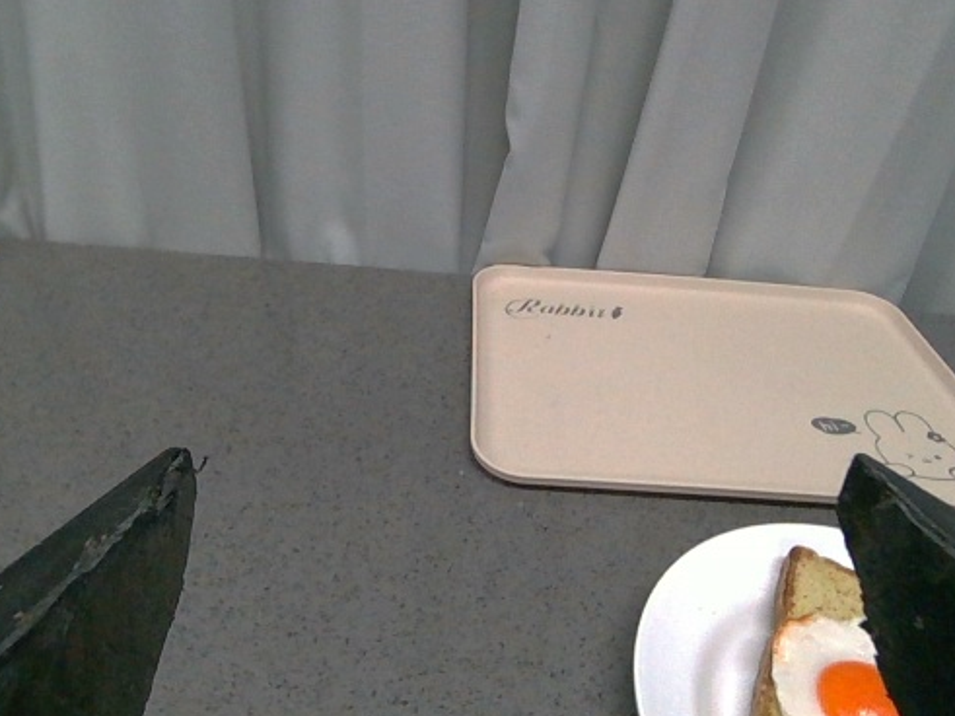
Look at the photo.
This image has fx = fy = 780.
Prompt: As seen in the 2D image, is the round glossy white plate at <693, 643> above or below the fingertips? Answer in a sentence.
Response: In the 2D image, the round glossy white plate at <693, 643> is below the fingertips.

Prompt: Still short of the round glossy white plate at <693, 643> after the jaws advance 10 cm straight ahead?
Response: Yes

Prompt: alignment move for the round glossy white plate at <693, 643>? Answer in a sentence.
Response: Correction is 11.6 cm to the right and 25.0 cm down.

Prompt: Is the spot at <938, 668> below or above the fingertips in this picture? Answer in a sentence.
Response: The spot at <938, 668> appears below the fingertips in the picture.

